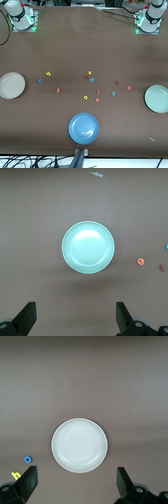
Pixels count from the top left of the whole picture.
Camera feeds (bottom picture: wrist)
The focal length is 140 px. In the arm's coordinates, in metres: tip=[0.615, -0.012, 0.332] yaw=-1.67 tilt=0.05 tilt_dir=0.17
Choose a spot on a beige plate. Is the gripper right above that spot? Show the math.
Beige plate: at (79, 445)
Going straight down, the gripper lands at: (84, 430)
Offset right in the picture ≈ -0.020 m
Offset up in the picture ≈ -0.055 m
Picture right, in the arm's axes = (cos(yaw), sin(yaw)) = (cos(-1.67), sin(-1.67)) = (-0.099, -0.995)
Picture up, in the arm's axes = (-sin(yaw), cos(yaw)) = (0.995, -0.099)
Move = offset right × picture right + offset up × picture up = -0.020 × (-0.099, -0.995) + (-0.055) × (0.995, -0.099) = (-0.053, 0.025) m
Goal = tip + move = (0.615, -0.012) + (-0.053, 0.025) = (0.562, 0.013) m
Distance to move = √((-0.053)² + 0.025²) = 0.059 m
Lined up (within 0.02 m)? 0.059 ≥ 0.02, so no
